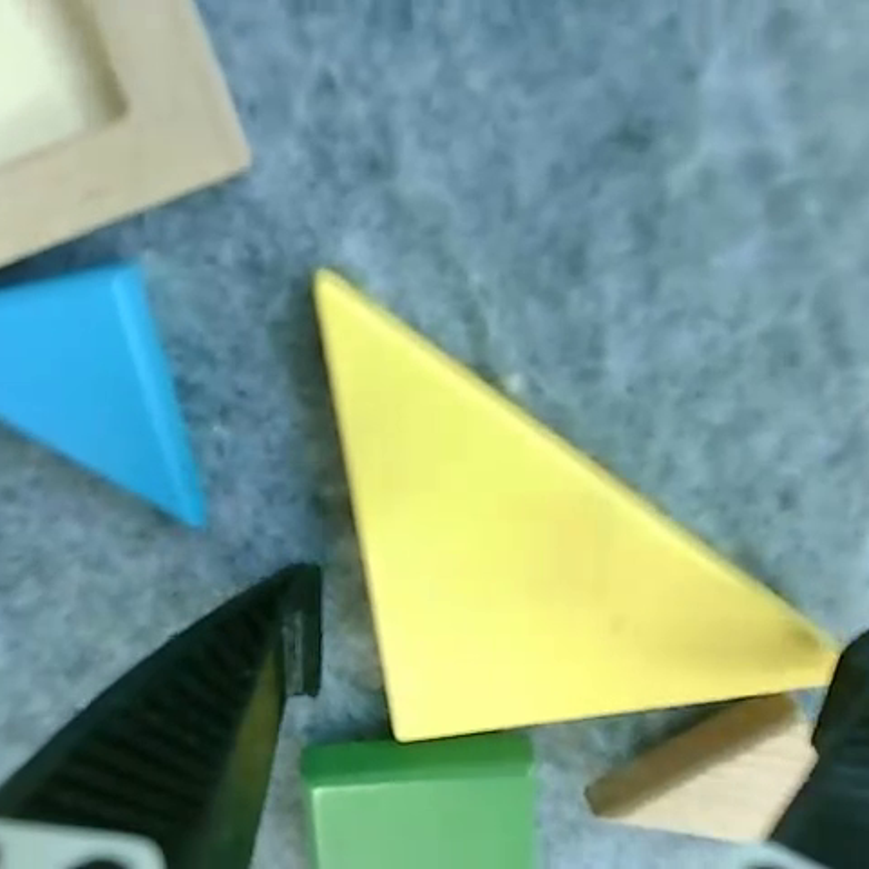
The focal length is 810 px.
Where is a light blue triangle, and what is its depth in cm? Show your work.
Pixel: (62, 372)
Edge pixels: (23, 435), (116, 265)
Apparent span = √((116 - 23)² + (435 - 265)²) = 194 px
True span ≈ 2.4 cm
Distance = focal length · true span / apparent span = 810 · 2.4 / 194 = 10.0 cm
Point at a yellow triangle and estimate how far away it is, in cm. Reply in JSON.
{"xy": [516, 525], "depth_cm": 10.4}
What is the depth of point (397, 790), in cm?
12.3
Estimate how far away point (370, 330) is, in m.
0.098
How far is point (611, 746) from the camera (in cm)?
13.1
